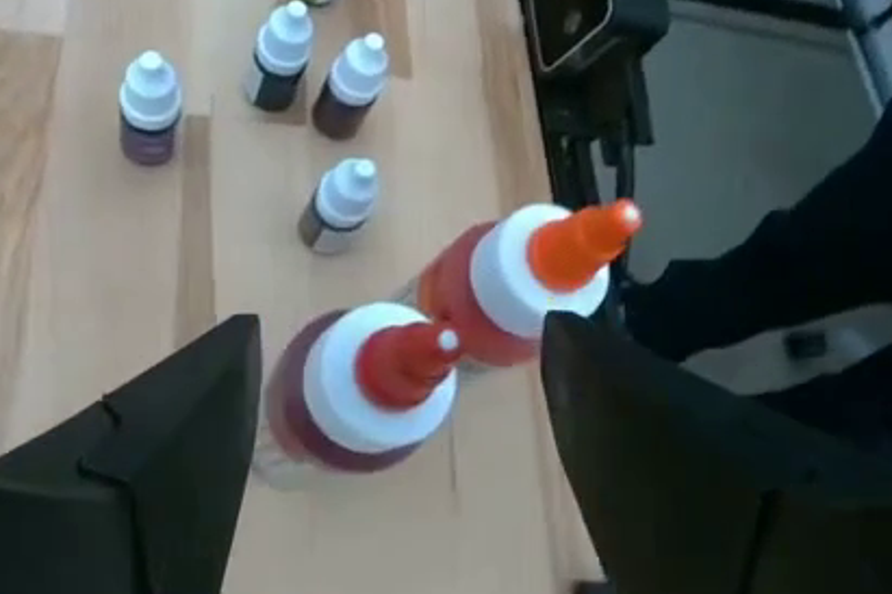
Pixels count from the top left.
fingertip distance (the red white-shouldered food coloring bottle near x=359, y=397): 0.02 metres.
